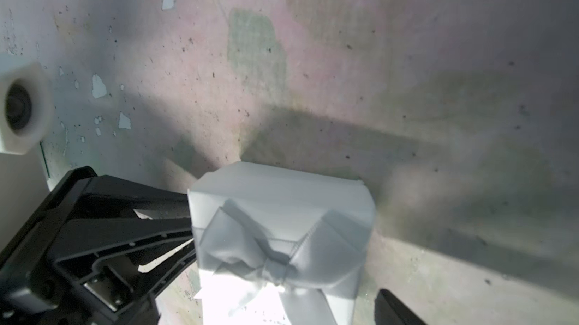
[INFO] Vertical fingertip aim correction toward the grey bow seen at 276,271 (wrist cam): Up.
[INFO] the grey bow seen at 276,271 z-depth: 9.4 centimetres.
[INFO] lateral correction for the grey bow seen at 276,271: Right 0.6 centimetres.
